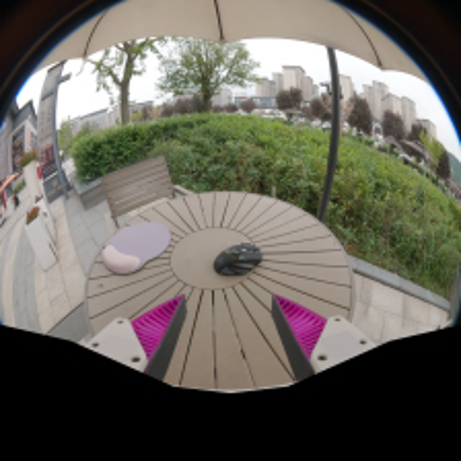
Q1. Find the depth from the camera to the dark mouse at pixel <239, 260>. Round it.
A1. 44cm

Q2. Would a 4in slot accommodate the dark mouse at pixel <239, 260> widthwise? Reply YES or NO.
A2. YES

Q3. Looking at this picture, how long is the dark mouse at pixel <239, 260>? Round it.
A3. 12cm

